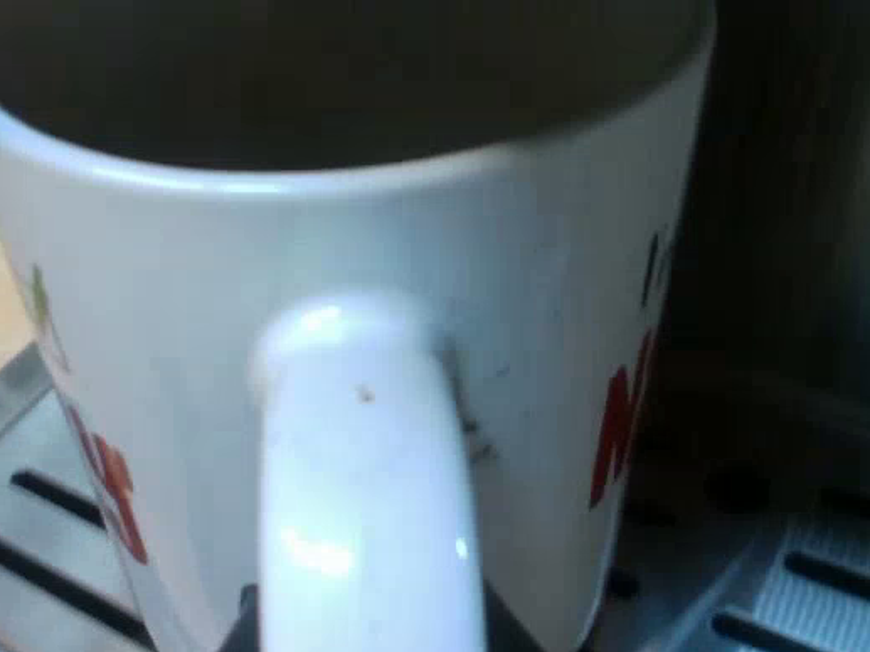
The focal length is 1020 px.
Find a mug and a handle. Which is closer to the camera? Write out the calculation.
Mug: pixel (339, 248), depth ≈ 9.3 cm
Handle: pixel (372, 635), depth ≈ 7.3 cm
Depths: 7.3 < 9.3
Answer: handle
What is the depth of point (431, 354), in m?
0.094
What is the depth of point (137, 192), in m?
0.093
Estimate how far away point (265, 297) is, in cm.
9.6
